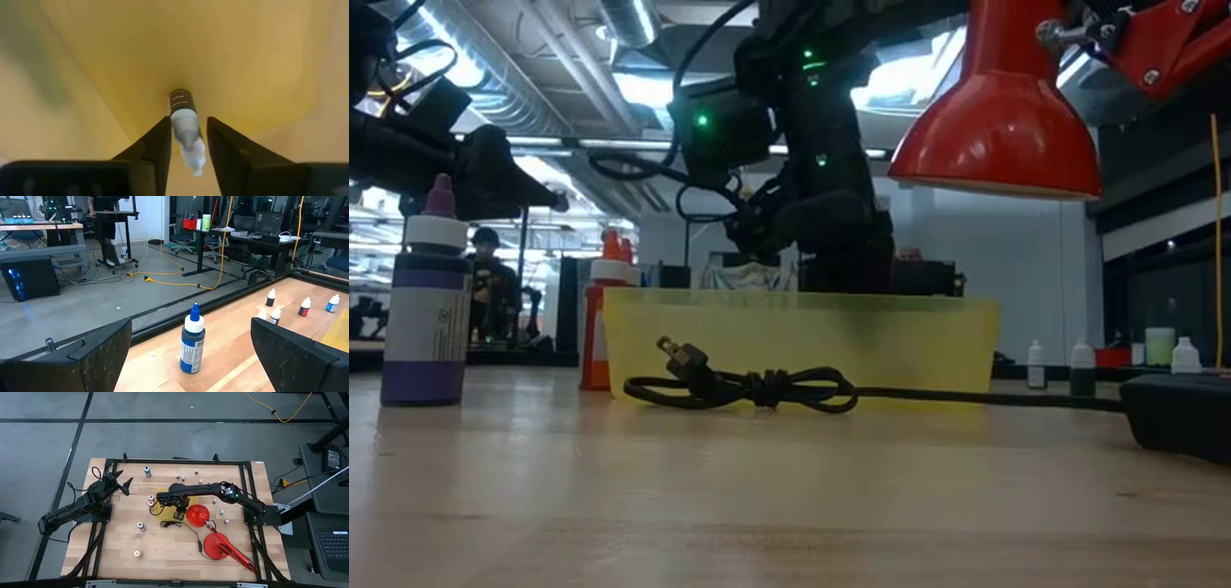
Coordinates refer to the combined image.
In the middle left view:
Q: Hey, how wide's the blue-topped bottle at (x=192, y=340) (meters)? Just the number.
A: 0.03
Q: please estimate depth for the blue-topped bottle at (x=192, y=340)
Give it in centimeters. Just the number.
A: 25
